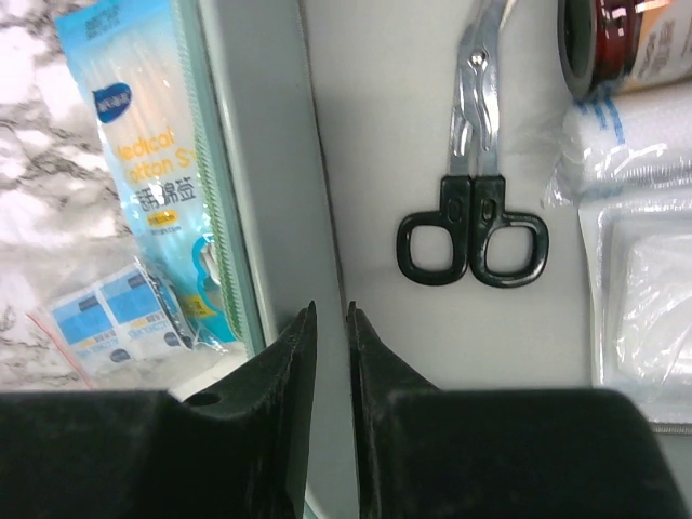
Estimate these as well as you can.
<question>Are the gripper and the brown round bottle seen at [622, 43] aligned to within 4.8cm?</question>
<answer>no</answer>
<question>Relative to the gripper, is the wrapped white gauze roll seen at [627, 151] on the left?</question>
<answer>no</answer>
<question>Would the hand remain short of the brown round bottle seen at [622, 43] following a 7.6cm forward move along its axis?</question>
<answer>no</answer>
